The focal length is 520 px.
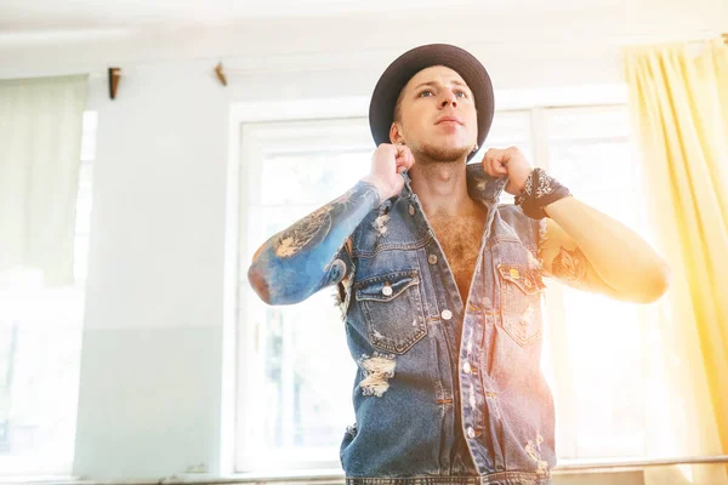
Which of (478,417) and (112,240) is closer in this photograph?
(478,417)

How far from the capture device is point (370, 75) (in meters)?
2.57

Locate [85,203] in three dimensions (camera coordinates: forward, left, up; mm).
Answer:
(2689, 1449, 205)

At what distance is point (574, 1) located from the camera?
2.55m

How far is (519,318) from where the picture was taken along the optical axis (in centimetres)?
121

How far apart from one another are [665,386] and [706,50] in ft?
5.25

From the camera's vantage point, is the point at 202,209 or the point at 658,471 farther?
the point at 202,209

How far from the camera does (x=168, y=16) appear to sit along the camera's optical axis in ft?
8.53

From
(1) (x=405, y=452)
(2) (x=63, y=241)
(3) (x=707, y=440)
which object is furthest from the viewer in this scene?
(2) (x=63, y=241)

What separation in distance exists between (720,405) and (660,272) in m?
1.31

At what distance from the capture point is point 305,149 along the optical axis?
2.75m

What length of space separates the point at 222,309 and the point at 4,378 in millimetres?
1108

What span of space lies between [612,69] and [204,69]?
202cm

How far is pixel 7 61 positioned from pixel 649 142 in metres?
3.18

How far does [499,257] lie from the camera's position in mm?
1266

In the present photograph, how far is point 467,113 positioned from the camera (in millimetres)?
1462

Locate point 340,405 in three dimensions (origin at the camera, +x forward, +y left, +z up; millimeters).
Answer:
(2455, 112, -775)

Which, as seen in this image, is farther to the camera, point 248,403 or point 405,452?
point 248,403

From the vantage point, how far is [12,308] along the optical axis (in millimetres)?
2465

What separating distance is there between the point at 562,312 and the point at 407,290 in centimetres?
146

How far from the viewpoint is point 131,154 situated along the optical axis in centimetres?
253

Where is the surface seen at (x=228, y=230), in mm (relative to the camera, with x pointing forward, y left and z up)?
(2471, 647, 55)

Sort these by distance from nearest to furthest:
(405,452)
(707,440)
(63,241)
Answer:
(405,452) < (707,440) < (63,241)
